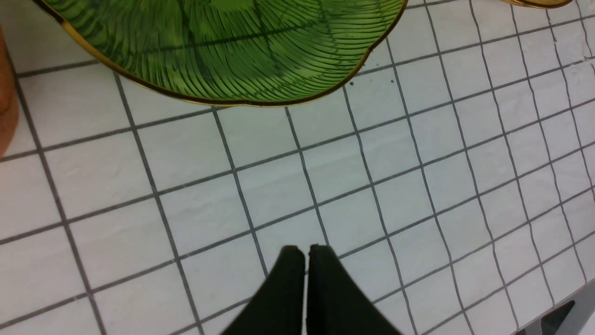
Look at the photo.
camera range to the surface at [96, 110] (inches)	9.1
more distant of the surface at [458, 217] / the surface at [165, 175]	surface at [458, 217]
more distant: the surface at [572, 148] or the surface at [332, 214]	surface at [572, 148]
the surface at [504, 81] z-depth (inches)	14.6
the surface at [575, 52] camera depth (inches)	16.4
